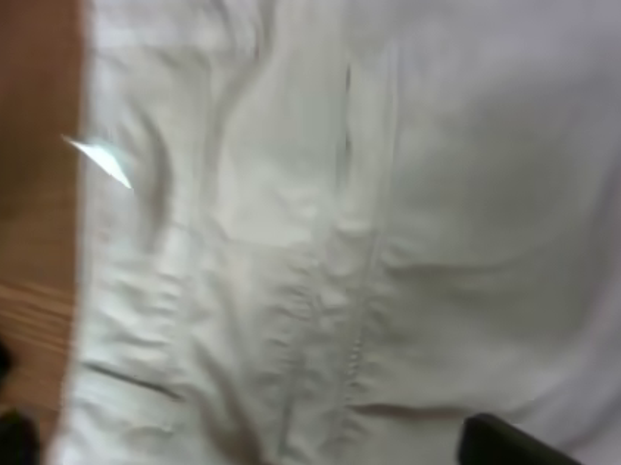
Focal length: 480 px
From the tips of the fingers, how far forward along the approach axis is the beige cloth at [403, 247] (millimetres)?

Around 108 millimetres to go.

Could you tell me how far to the left or right the beige cloth at [403, 247] is from the fingers (millimetres)?

Approximately 63 millimetres right.

